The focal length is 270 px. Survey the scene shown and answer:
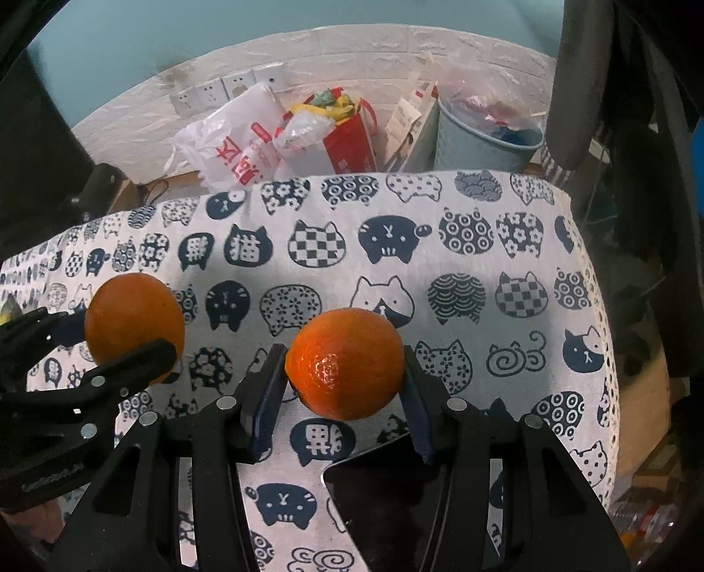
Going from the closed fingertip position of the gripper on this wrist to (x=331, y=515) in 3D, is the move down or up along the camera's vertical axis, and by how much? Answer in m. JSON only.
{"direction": "down", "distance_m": 0.105}

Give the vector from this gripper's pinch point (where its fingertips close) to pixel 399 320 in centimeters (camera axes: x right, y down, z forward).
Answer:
(3.7, -1.4, 4.0)

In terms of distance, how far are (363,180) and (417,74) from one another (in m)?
0.48

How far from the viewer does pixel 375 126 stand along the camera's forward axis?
1.678 feet

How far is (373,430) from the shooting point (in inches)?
5.72

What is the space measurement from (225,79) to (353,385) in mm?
742

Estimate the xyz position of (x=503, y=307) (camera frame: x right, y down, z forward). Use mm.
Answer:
(109, 15, 158)

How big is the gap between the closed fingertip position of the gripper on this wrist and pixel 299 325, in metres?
0.06

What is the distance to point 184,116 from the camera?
0.57 meters

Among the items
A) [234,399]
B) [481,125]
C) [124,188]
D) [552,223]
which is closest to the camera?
[234,399]

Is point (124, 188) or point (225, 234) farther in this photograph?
point (124, 188)

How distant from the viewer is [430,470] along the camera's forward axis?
121 mm

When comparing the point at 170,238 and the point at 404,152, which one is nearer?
the point at 170,238

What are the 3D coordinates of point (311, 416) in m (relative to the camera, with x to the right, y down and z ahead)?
(-0.018, 0.081, 0.153)

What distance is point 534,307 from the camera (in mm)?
150

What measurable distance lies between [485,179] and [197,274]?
0.788 ft

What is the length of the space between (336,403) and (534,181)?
0.721ft

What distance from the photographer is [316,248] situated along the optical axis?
18.6 centimetres

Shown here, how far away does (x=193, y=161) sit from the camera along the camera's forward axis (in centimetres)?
55.0

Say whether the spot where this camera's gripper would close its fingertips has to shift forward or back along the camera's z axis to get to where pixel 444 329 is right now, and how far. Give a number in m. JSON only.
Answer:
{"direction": "forward", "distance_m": 0.034}

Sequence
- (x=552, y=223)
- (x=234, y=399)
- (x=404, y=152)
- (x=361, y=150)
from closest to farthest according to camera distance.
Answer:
(x=234, y=399)
(x=552, y=223)
(x=361, y=150)
(x=404, y=152)

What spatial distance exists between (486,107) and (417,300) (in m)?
0.43

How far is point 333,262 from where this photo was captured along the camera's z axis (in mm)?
183

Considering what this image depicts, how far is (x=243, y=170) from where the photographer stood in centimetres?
56.2

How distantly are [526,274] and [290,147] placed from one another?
43.9 cm

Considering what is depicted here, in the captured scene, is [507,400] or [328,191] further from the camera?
[328,191]

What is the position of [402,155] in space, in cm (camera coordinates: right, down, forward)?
(14.3, -29.8, 56.5)
